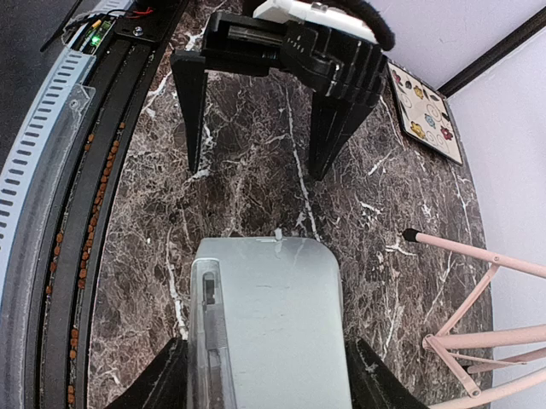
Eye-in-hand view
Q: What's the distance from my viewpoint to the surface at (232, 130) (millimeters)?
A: Somewhere near 337 millimeters.
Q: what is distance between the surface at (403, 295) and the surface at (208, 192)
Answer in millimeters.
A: I get 296 millimeters.
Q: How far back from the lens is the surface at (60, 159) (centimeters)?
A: 23.7 centimeters.
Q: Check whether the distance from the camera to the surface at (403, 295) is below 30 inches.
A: yep
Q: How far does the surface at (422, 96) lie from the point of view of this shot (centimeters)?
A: Close to 58.5 centimeters.
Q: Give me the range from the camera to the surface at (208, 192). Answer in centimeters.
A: Looks like 29.9 centimeters.
